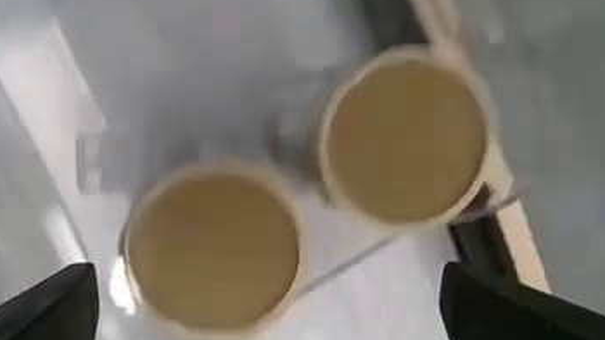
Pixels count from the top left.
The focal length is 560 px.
### Compute the lateral displacement of the tan lid at pixel column 215, row 233 from the center of the fingertips.
0.5 inches left

### Would a 4 inches advance of the TCP along its approach vector fall short of the tan lid at pixel column 215, row 233?
a. Yes b. No
b

